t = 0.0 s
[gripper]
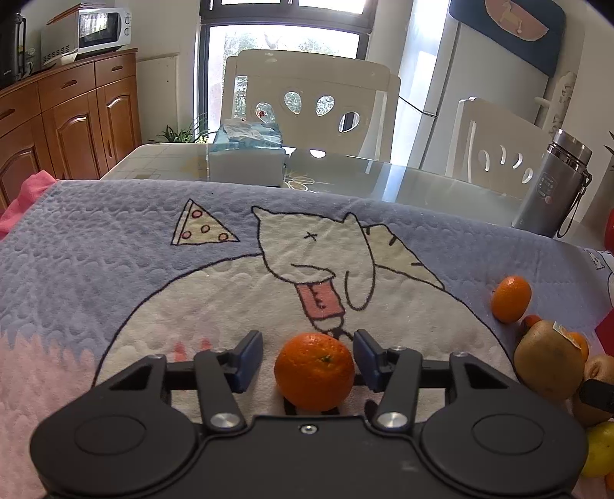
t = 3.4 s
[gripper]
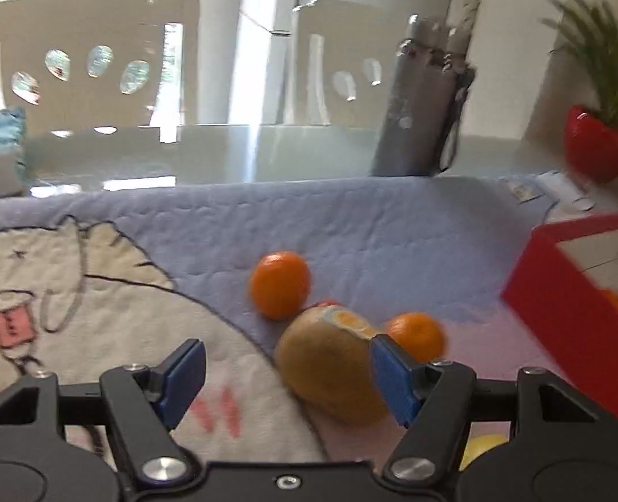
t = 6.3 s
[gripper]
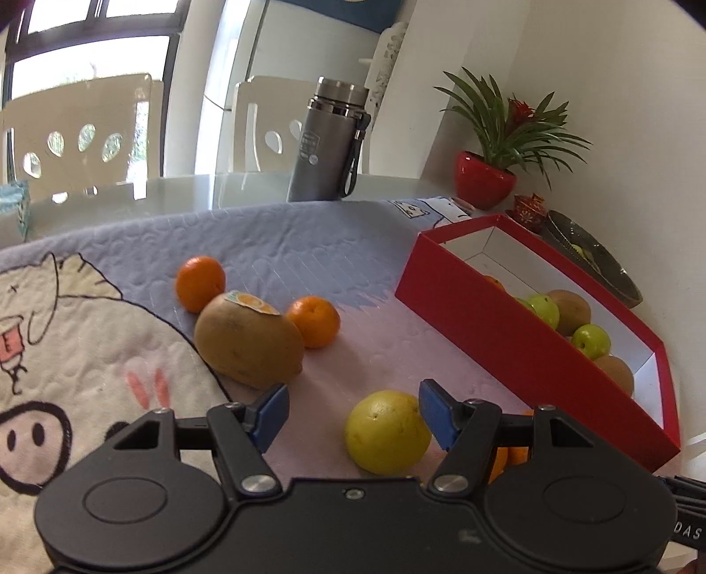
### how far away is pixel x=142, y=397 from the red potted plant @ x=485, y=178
The 3D distance between the red potted plant @ x=485, y=178 and pixel x=142, y=397 comes to 74.3 cm.

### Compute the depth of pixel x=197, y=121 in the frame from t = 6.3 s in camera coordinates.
Pixel x=197, y=121 in the frame from t = 6.3 s lies at roughly 139.8 cm from the camera.

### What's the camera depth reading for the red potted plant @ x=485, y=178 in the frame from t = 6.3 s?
The z-distance from the camera to the red potted plant @ x=485, y=178 in the frame from t = 6.3 s is 66.3 cm.

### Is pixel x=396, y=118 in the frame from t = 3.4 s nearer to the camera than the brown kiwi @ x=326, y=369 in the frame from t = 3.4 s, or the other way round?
Of the brown kiwi @ x=326, y=369 in the frame from t = 3.4 s and pixel x=396, y=118 in the frame from t = 3.4 s, the shallower in depth is the brown kiwi @ x=326, y=369 in the frame from t = 3.4 s.

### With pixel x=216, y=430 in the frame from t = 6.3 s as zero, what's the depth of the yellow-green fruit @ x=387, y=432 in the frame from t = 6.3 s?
Seen from the camera, the yellow-green fruit @ x=387, y=432 in the frame from t = 6.3 s lies further off than pixel x=216, y=430 in the frame from t = 6.3 s by about 7.1 cm.

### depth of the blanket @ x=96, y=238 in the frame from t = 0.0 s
The distance from the camera to the blanket @ x=96, y=238 in the frame from t = 0.0 s is 19.6 cm.

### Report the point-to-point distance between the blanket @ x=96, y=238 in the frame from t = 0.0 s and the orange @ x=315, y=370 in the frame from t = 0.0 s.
The distance from the blanket @ x=96, y=238 in the frame from t = 0.0 s to the orange @ x=315, y=370 in the frame from t = 0.0 s is 21.1 cm.

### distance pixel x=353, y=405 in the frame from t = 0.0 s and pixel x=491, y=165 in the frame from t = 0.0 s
Going straight from pixel x=353, y=405 in the frame from t = 0.0 s to pixel x=491, y=165 in the frame from t = 0.0 s covers 68.8 cm.

